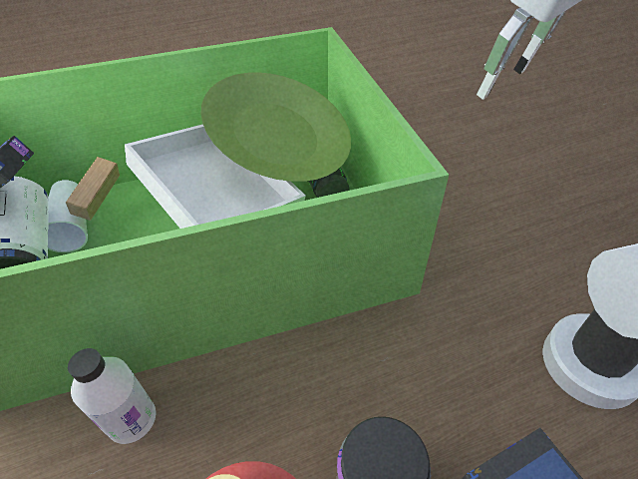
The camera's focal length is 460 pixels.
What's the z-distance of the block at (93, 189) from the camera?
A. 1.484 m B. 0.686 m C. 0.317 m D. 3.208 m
B.
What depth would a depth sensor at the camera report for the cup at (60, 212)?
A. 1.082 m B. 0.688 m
B.
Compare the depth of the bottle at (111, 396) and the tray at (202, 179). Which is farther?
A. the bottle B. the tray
B.
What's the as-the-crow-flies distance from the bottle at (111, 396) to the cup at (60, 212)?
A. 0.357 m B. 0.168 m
A.
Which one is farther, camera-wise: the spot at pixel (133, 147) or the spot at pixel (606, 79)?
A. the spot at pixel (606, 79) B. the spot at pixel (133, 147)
A.
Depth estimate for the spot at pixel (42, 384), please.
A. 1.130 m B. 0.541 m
B.
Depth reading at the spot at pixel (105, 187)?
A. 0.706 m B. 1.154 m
A.
